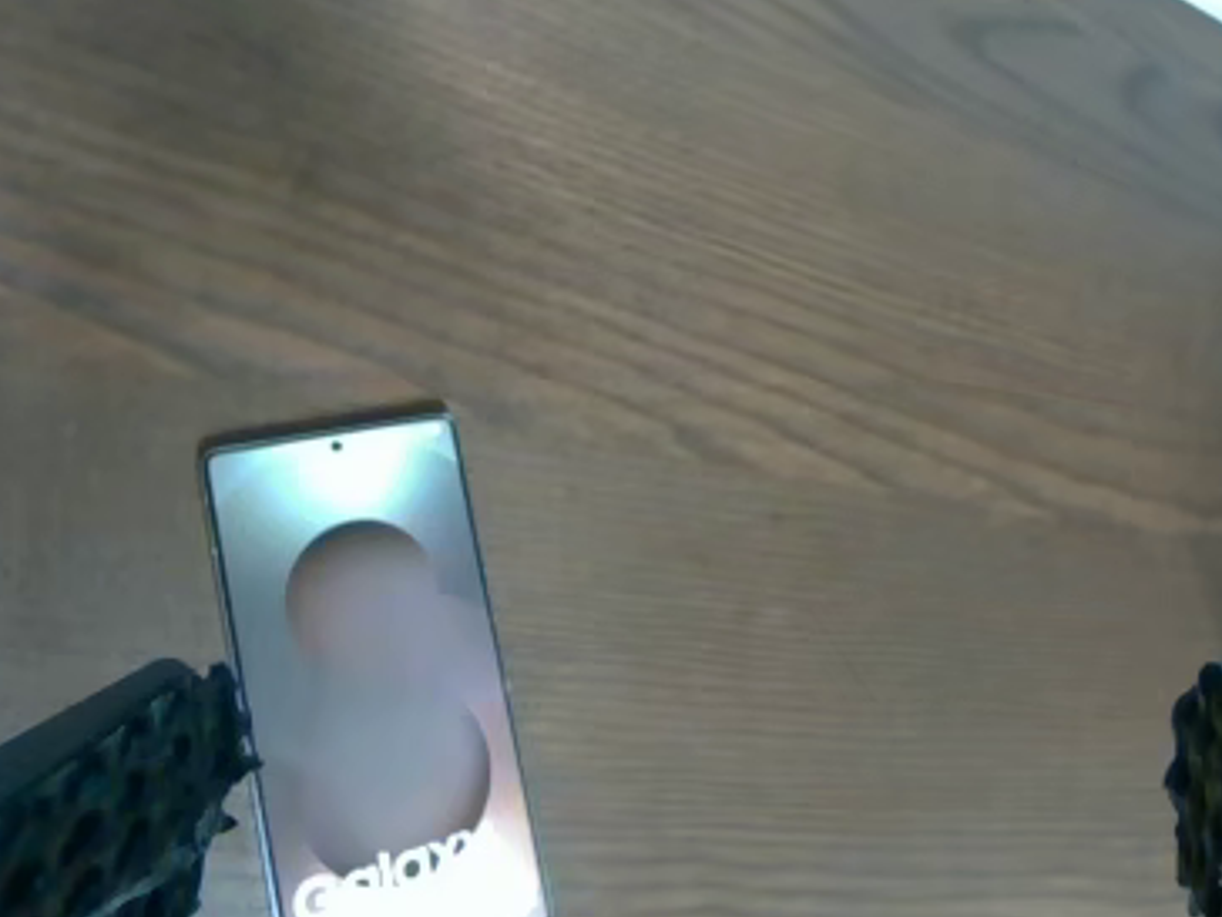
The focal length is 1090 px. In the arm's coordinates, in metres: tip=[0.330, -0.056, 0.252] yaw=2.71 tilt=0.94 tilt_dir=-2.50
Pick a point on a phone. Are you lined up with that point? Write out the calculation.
Phone: pixel (391, 807)
Where the gripper would land, going straight down: (188, 714)
Gap right in the image: about 0.059 m
Gap up in the image: about -0.026 m
Image right, in the arm's axes = (cos(yaw), sin(yaw)) = (cos(2.71), sin(2.71)) = (-0.908, 0.418)
Image up, in the arm's axes = (-sin(yaw), cos(yaw)) = (-0.418, -0.908)
Move = gap right * image right + gap up * image up = 0.059 * (-0.908, 0.418) + (-0.026) * (-0.418, -0.908) = (-0.043, 0.048) m
Goal = tip + move = (0.330, -0.056) + (-0.043, 0.048) = (0.287, -0.008) m
Distance to move = sqrt((-0.043)^2 + 0.048^2) = 0.064 m
Lined up (within 0.02 m)? 0.064 >= 0.02, so no
